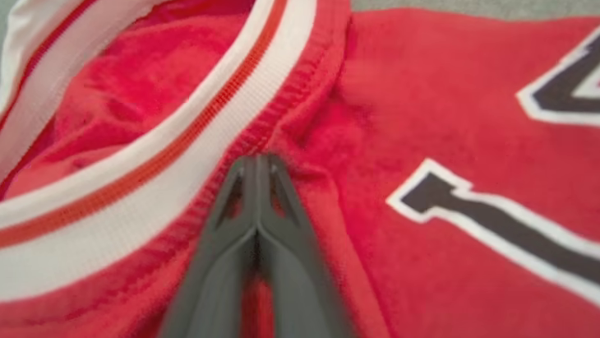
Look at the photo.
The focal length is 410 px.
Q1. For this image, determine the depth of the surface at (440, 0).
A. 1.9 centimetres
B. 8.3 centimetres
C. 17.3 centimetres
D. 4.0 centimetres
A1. C.

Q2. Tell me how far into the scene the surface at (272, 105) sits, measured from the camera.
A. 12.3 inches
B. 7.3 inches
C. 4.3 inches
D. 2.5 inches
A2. C.

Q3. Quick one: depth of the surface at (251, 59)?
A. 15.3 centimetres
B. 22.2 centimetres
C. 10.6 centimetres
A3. C.

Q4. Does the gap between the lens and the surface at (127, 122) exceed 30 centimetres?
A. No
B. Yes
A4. A.

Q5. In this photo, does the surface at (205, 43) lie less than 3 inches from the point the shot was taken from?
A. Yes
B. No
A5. B.

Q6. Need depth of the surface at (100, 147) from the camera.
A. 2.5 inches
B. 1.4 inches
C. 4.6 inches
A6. C.

